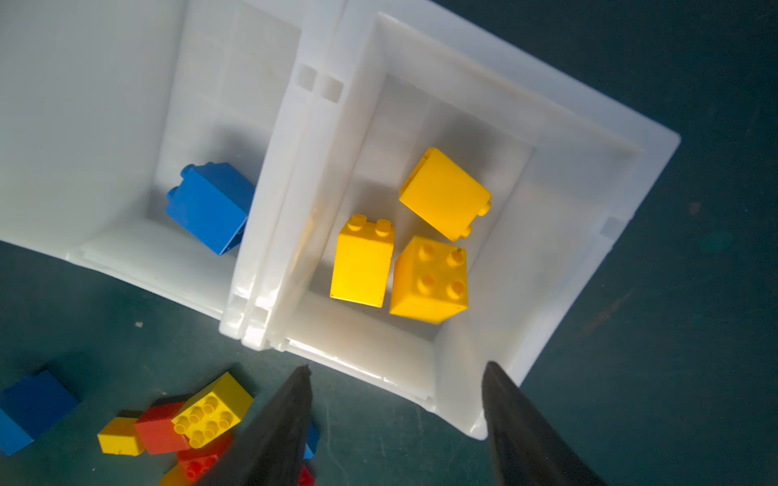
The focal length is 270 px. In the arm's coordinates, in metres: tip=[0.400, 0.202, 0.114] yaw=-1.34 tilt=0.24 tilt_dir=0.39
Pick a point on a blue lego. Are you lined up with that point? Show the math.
Blue lego: pixel (209, 205)
Spot straight below the gripper: (393, 300)
Error right in the picture ≈ -0.103 m
Error up in the picture ≈ 0.051 m
Picture right, in the arm's axes = (cos(yaw), sin(yaw)) = (cos(-1.34), sin(-1.34)) = (0.229, -0.973)
Picture up, in the arm's axes = (-sin(yaw), cos(yaw)) = (0.973, 0.229)
Move = error right × picture right + error up × picture up = -0.103 × (0.229, -0.973) + 0.051 × (0.973, 0.229) = (0.026, 0.112) m
New position = tip + move = (0.400, 0.202) + (0.026, 0.112) = (0.426, 0.314) m
Distance to move = √(0.026² + 0.112²) = 0.115 m
Lined up (within 0.02 m)? 0.115 ≥ 0.02, so no
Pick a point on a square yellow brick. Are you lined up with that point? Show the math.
Square yellow brick: pixel (212, 412)
Spot straight below the gripper: (393, 300)
Error right in the picture ≈ -0.140 m
Error up in the picture ≈ -0.103 m
Picture right, in the arm's axes = (cos(yaw), sin(yaw)) = (cos(-1.34), sin(-1.34)) = (0.229, -0.973)
Picture up, in the arm's axes = (-sin(yaw), cos(yaw)) = (0.973, 0.229)
Move = error right × picture right + error up × picture up = -0.140 × (0.229, -0.973) + (-0.103) × (0.973, 0.229) = (-0.132, 0.113) m
New position = tip + move = (0.400, 0.202) + (-0.132, 0.113) = (0.268, 0.315) m
Distance to move = √((-0.132)² + 0.113²) = 0.174 m
Lined up (within 0.02 m)? 0.174 ≥ 0.02, so no
